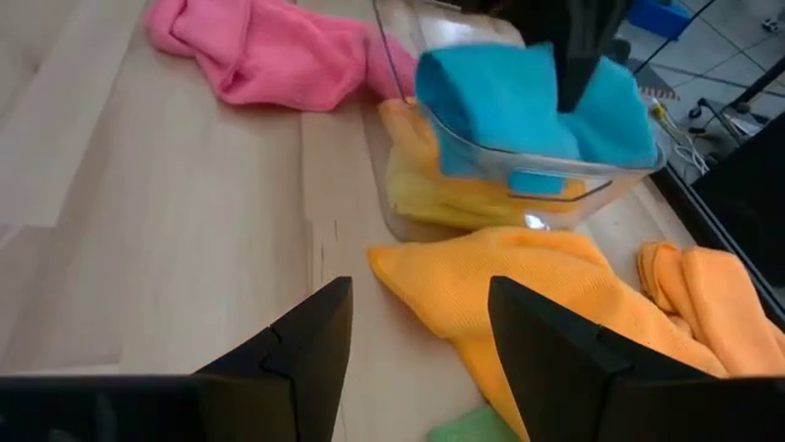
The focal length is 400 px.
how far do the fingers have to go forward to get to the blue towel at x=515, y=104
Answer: 0.153 meters
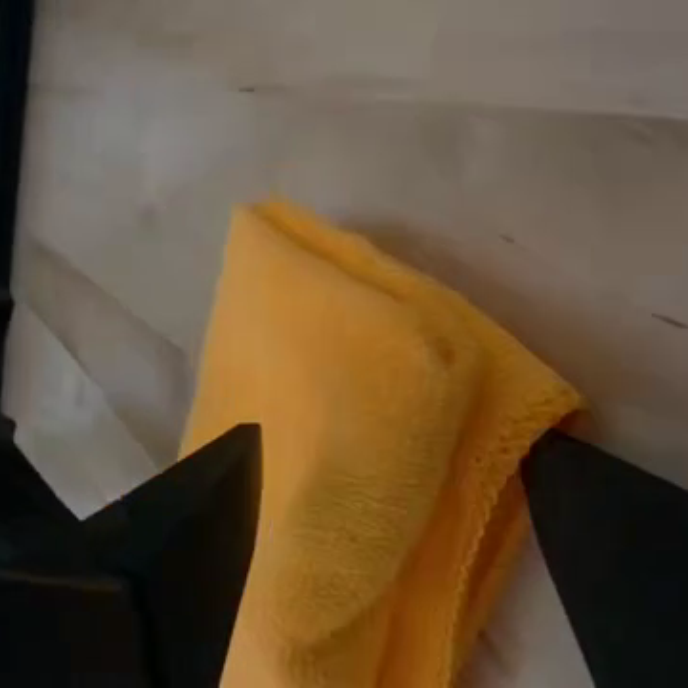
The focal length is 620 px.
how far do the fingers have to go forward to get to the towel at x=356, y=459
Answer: 0.007 meters
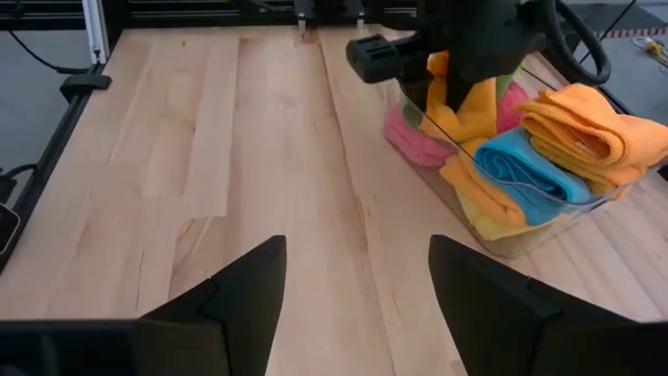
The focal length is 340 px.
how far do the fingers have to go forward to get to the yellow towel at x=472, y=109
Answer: 0.235 meters
